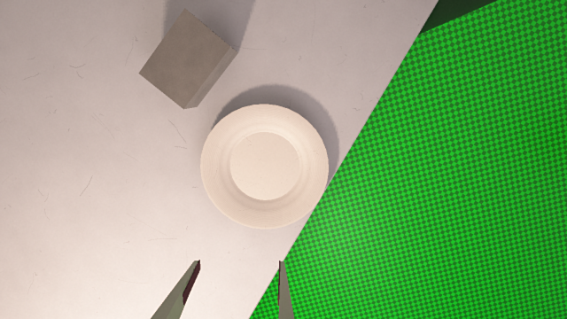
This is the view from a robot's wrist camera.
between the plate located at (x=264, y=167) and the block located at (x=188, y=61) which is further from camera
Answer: My answer is the plate.
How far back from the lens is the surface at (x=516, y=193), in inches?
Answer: Roughly 43.8 inches.
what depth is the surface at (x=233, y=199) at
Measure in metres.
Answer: It's roughly 0.416 metres from the lens.
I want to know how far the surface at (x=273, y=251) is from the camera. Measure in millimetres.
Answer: About 441 millimetres.
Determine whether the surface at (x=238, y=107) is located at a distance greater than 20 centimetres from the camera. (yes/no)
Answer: yes
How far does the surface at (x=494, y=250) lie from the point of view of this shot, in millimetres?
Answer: Around 1156 millimetres.
